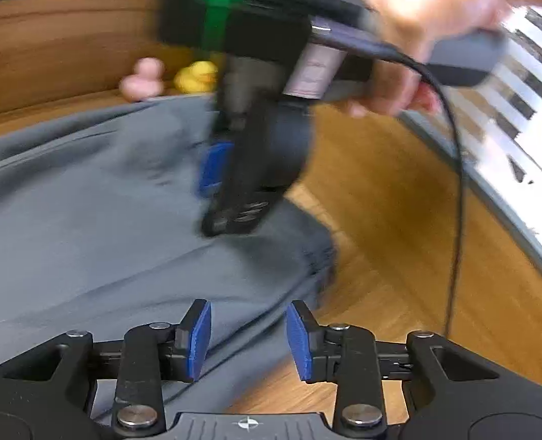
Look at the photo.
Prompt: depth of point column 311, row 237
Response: 32.1 cm

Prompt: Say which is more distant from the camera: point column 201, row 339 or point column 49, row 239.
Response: point column 49, row 239

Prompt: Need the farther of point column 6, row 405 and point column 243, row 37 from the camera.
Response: point column 243, row 37

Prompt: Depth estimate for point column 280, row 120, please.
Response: 14.9 cm

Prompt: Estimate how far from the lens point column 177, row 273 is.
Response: 25.9 cm

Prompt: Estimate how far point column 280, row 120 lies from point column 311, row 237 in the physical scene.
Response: 18.3 cm

